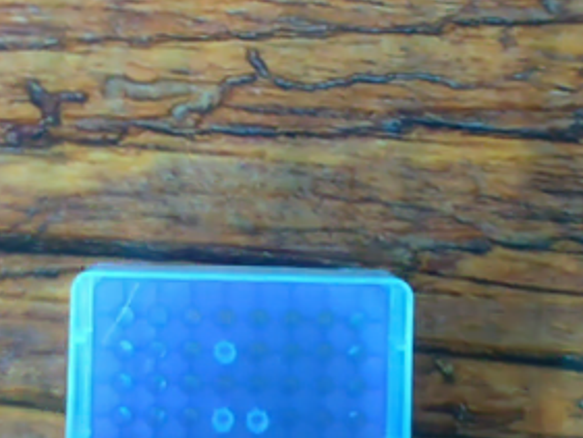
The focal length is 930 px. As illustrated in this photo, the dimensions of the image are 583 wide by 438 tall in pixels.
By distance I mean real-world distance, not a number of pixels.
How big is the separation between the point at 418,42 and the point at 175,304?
0.430 feet

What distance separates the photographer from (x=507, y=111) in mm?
312

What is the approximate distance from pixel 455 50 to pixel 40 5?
13.6 cm

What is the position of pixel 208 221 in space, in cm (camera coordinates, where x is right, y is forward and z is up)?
(-2.7, 30.7, -0.1)

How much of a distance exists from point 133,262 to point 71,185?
32 millimetres

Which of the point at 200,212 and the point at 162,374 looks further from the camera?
the point at 200,212

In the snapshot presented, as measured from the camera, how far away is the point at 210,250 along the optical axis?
12.10 inches

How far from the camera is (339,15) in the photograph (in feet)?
1.006

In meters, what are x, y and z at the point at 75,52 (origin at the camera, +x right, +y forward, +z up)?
(-0.070, 0.301, 0.054)

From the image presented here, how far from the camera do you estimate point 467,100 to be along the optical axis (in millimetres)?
311

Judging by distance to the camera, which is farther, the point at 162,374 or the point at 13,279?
the point at 13,279

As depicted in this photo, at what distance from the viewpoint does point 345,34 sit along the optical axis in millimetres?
307

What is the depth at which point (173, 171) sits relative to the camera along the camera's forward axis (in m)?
0.305

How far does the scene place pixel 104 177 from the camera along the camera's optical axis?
0.997 feet

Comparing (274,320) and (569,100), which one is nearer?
(274,320)

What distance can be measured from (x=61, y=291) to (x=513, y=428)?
0.157m

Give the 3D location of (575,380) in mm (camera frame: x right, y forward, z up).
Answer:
(95, 317, -54)

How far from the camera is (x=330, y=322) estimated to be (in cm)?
23.2

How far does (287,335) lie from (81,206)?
104 millimetres

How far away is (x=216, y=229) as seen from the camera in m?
0.307

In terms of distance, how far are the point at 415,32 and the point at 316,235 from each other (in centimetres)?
7.4
